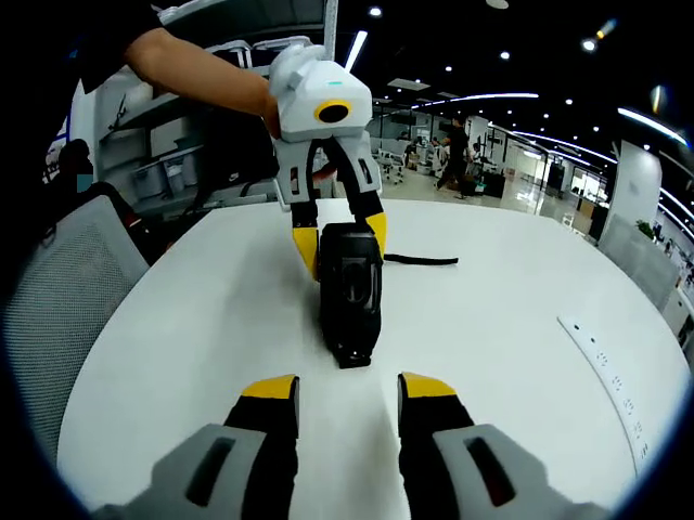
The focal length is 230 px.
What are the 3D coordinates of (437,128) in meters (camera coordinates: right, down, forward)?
(2.217, -3.604, 4.796)

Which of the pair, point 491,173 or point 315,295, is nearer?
point 315,295

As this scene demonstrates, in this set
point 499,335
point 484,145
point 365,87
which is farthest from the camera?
point 484,145

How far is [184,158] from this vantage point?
3.100 feet

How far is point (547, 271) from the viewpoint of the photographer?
0.297 m

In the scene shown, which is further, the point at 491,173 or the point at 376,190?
the point at 491,173

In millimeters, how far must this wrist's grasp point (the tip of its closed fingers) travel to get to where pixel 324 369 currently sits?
48

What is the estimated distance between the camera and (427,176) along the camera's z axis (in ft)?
16.117

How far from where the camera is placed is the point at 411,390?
89 mm

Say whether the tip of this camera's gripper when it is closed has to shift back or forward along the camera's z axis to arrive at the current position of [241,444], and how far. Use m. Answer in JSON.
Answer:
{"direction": "back", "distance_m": 0.078}

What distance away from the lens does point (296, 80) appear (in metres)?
0.129

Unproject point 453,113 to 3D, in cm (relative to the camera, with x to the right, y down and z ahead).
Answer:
(266.1, -403.6, 451.1)

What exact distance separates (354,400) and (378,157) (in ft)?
16.219

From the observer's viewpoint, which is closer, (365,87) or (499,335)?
(365,87)

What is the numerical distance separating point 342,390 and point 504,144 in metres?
6.274

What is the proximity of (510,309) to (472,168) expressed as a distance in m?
4.931

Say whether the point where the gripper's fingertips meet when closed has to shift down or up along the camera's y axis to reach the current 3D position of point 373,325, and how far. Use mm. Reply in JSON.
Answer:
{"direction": "up", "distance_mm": 20}

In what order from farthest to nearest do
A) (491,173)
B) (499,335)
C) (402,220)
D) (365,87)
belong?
(491,173), (402,220), (499,335), (365,87)

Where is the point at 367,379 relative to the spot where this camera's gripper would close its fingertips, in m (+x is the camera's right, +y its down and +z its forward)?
(0.008, 0.021, 0.032)

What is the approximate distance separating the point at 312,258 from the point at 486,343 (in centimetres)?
17.9

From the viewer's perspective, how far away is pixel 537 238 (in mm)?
420

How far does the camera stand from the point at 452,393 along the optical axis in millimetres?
82

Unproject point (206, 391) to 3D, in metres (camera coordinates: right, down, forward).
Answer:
(-0.111, 0.095, 0.132)

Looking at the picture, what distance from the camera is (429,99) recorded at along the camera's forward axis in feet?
14.893

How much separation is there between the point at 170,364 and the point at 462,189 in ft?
15.578

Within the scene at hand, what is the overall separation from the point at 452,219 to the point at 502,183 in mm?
4794

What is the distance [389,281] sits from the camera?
0.264 meters
